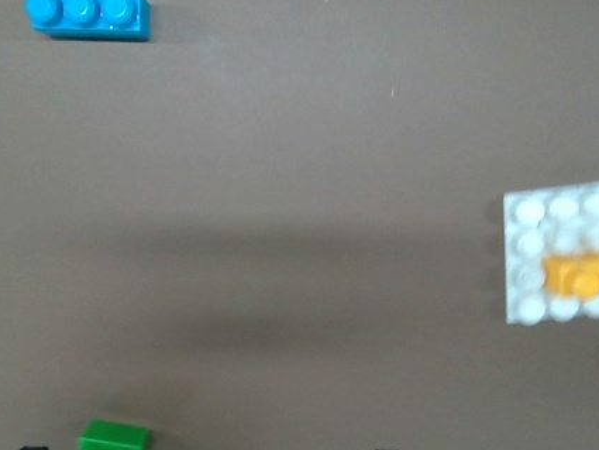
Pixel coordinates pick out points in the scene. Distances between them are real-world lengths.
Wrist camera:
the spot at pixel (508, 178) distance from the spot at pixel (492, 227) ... 4.9 cm
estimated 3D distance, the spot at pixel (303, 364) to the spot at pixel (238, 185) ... 19.4 cm
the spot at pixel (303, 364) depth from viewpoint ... 55.5 cm
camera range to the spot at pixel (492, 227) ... 54.6 cm
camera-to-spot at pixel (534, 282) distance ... 53.9 cm
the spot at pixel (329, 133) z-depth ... 52.0 cm
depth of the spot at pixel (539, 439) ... 58.5 cm
